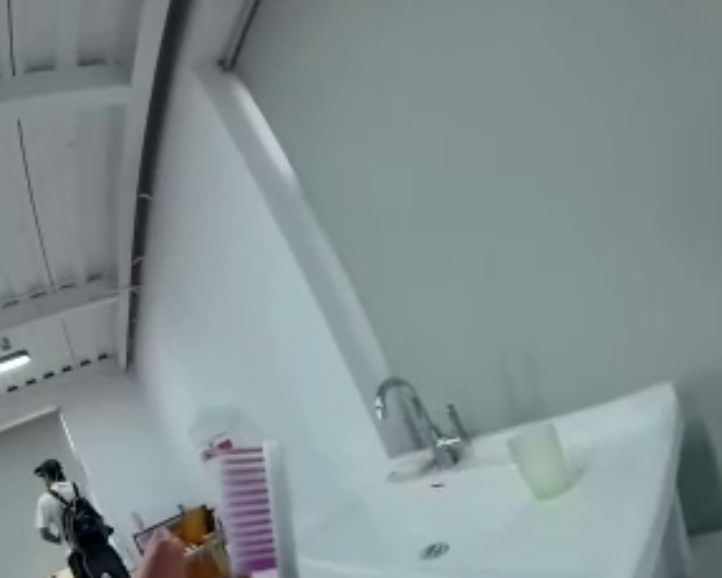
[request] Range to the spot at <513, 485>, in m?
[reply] Roughly 0.654 meters.
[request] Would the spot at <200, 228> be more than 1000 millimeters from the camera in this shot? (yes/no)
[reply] Yes.
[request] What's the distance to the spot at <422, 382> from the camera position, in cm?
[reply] Roughly 114.5 centimeters.
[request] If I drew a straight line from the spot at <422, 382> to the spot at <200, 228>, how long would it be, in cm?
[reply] Roughly 129.0 centimeters.
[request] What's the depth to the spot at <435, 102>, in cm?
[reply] Roughly 99.8 centimeters.
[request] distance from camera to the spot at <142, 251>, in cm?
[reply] Roughly 268.8 centimeters.
